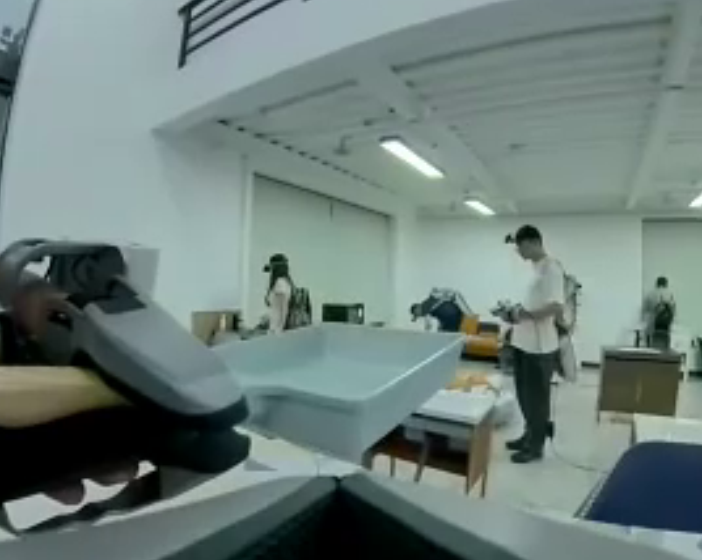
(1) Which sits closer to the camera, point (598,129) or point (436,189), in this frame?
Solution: point (598,129)
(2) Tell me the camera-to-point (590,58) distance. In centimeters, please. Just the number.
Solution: 227
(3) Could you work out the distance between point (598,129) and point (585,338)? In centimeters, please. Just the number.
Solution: 304
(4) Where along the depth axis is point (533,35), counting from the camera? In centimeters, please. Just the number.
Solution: 215
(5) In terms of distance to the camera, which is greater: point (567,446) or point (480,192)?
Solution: point (480,192)
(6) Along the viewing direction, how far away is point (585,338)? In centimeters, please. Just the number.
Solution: 510
